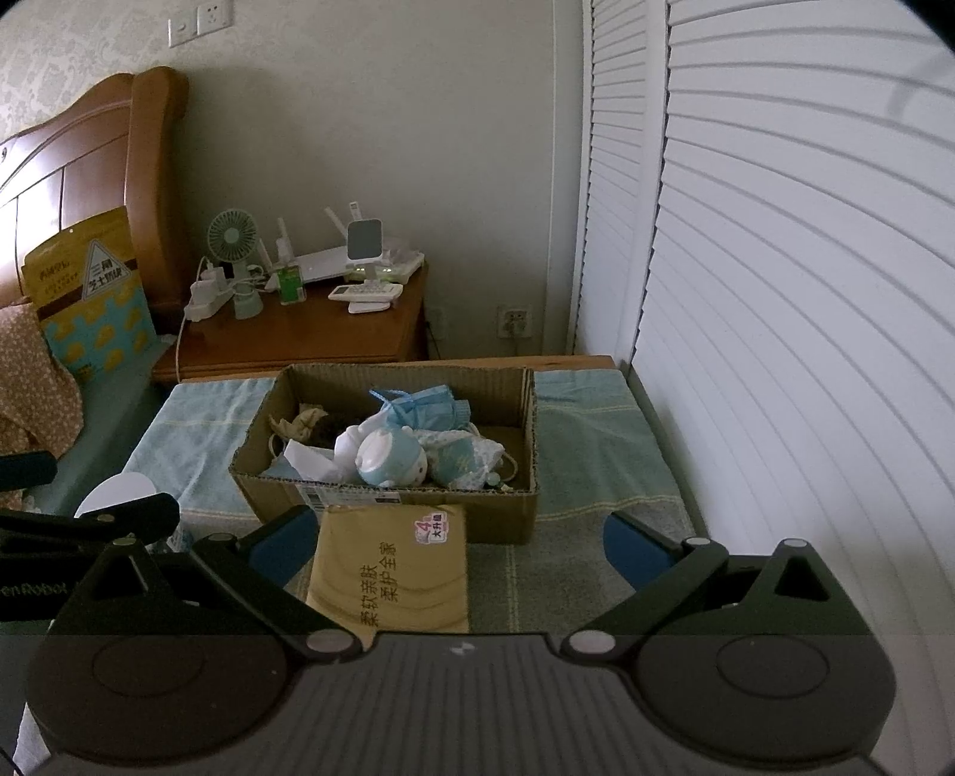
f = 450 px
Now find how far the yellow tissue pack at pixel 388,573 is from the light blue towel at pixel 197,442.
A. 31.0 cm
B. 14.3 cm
A. 31.0 cm
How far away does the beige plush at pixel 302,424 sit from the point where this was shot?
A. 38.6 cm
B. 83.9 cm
A. 38.6 cm
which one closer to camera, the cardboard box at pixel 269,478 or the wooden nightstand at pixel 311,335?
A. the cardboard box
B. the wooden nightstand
A. the cardboard box
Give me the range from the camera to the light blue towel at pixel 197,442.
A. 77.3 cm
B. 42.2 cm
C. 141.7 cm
B. 42.2 cm
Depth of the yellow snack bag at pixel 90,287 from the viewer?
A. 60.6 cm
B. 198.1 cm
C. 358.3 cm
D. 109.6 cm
A. 60.6 cm
